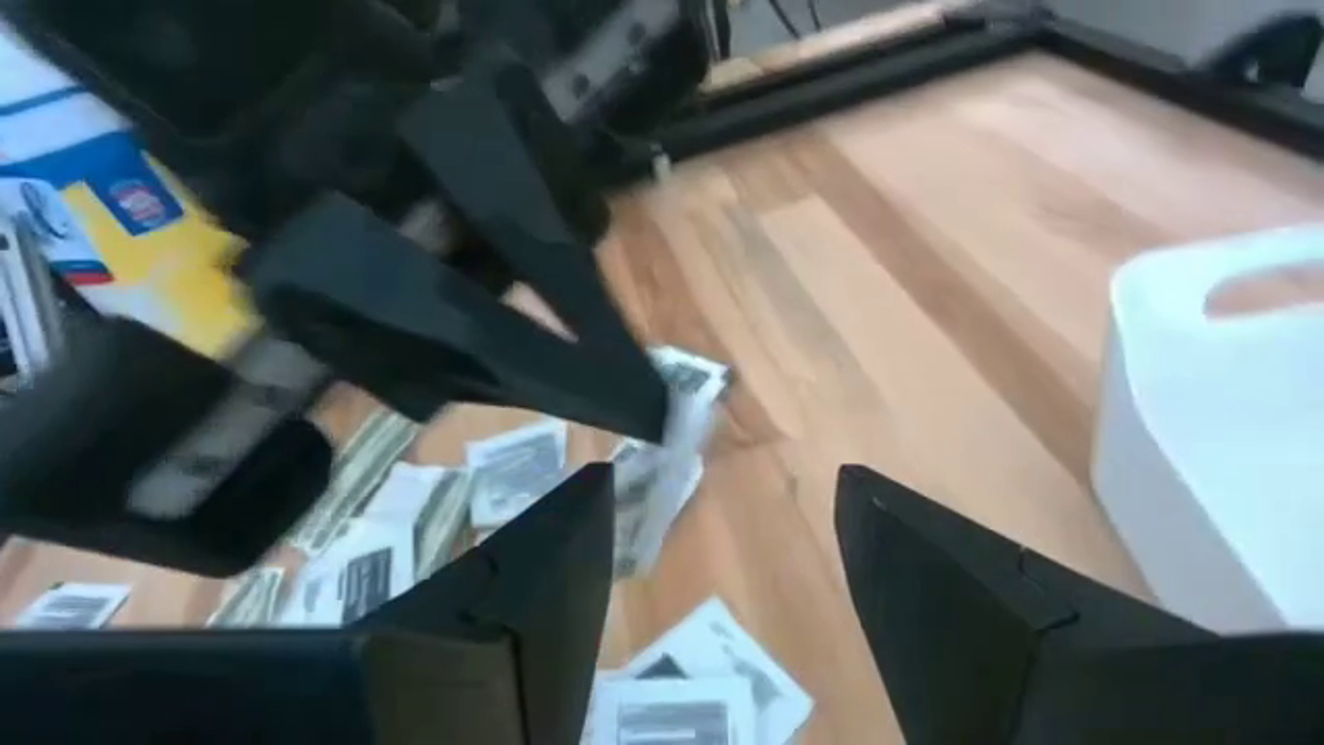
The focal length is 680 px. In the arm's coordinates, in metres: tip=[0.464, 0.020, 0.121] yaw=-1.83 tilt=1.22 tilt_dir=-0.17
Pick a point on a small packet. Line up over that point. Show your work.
Small packet: pixel (673, 414)
Going straight down, the gripper lands: below the picture
Gap right in the picture ≈ -0.012 m
Gap up in the picture ≈ 0.021 m
Picture right, in the arm's axes = (cos(yaw), sin(yaw)) = (cos(-1.83), sin(-1.83)) = (-0.256, -0.967)
Picture up, in the arm's axes = (-sin(yaw), cos(yaw)) = (0.967, -0.256)
Move = gap right × picture right + gap up × picture up = -0.012 × (-0.256, -0.967) + 0.021 × (0.967, -0.256) = (0.023, 0.006) m
Target = tip + move = (0.464, 0.020) + (0.023, 0.006) = (0.487, 0.026) m
Length of the move = √(0.023² + 0.006²) = 0.024 m
Already lined up (within 0.02 m)? 0.024 ≥ 0.02, so no
